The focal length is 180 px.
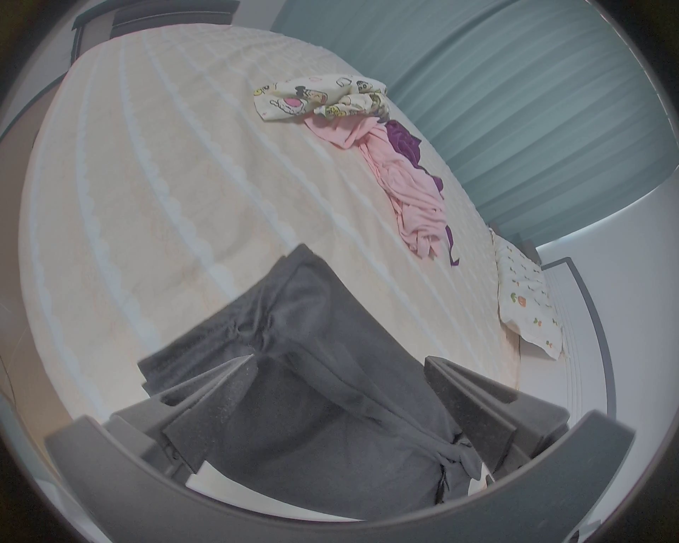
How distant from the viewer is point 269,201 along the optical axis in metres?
0.19

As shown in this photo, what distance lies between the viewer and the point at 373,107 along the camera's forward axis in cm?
28.9

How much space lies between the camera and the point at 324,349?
0.16 meters

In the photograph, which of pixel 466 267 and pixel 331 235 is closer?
pixel 331 235

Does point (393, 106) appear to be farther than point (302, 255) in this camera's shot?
Yes

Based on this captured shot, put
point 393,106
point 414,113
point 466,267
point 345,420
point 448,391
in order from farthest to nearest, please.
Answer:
1. point 414,113
2. point 393,106
3. point 466,267
4. point 345,420
5. point 448,391

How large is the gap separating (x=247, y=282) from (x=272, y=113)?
264 mm

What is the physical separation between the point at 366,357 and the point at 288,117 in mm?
376

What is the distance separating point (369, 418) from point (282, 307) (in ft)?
0.47

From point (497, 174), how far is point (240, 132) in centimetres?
154.7

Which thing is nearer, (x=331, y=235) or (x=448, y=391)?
(x=448, y=391)

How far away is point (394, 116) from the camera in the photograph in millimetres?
654

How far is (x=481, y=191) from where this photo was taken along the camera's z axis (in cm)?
108.7

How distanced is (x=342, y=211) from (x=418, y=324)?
0.653 feet

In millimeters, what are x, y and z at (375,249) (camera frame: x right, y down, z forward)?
(51, -32, 255)

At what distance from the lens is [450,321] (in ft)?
1.04

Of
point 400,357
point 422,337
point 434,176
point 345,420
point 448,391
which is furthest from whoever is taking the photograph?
point 434,176

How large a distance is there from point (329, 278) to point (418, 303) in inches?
6.55

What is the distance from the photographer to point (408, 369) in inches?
8.33

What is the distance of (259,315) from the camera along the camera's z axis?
0.439 ft

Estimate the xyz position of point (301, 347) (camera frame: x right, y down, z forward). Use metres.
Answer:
(-0.031, 0.063, 0.145)

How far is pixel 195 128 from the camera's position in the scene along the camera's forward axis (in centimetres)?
15.7

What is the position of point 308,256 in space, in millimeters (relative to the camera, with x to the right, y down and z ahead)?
(-30, -16, 180)
